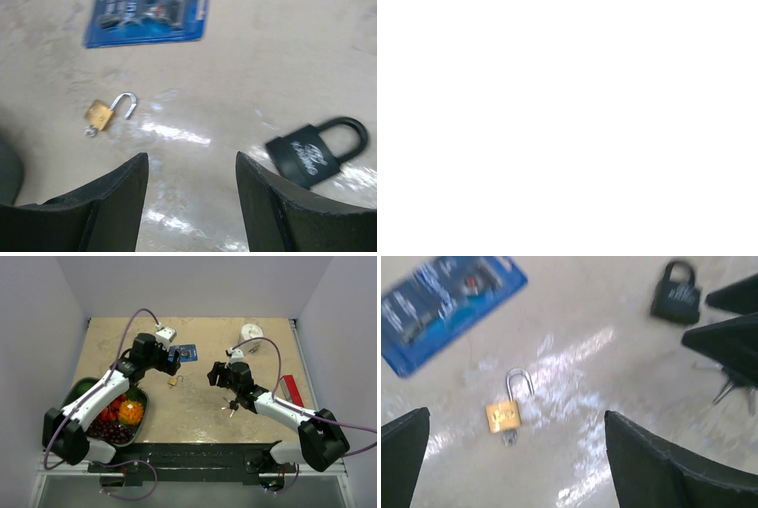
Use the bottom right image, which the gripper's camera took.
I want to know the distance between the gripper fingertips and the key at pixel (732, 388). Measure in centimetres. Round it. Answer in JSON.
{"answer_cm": 34}
